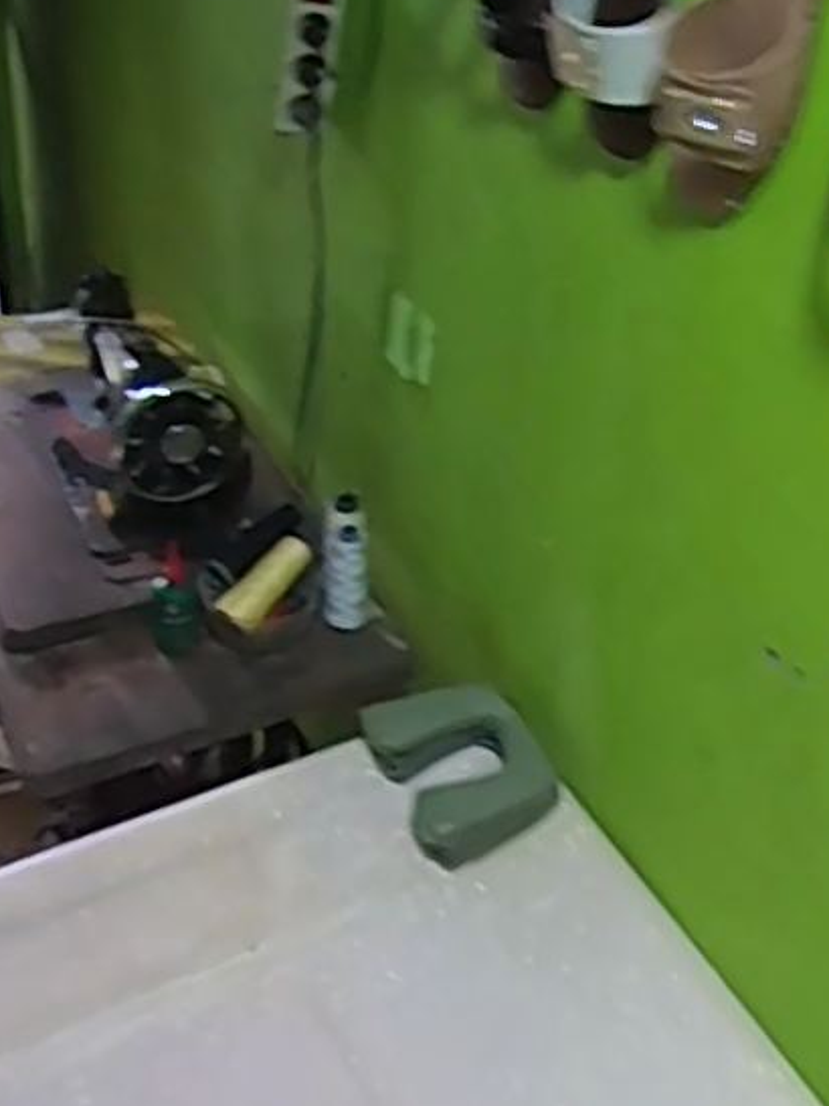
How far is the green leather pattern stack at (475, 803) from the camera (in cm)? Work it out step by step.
Edges: (410, 695), (491, 851)
Actual size ≈ 15.8 cm
Size in the image = √((491 − 410)² + (851 − 695)²) = 176 px
Focal length ≈ 1160 px
Depth = focal length × actual size / size in the image = 1160 × 15.8 / 176 = 104.1 cm
